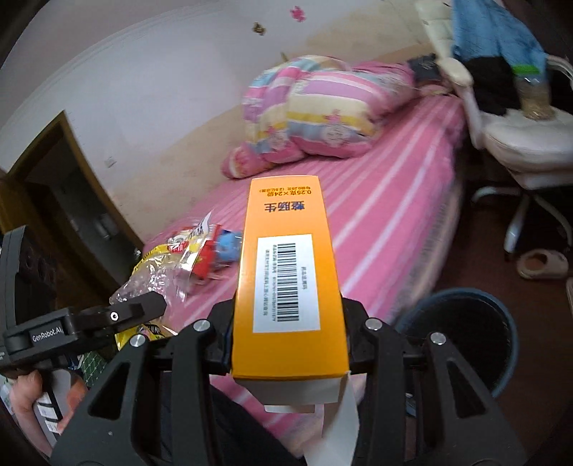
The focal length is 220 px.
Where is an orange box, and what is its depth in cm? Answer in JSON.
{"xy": [289, 332], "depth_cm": 7.4}
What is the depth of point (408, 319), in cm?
37.1
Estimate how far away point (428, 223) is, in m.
0.449
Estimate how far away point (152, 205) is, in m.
1.663
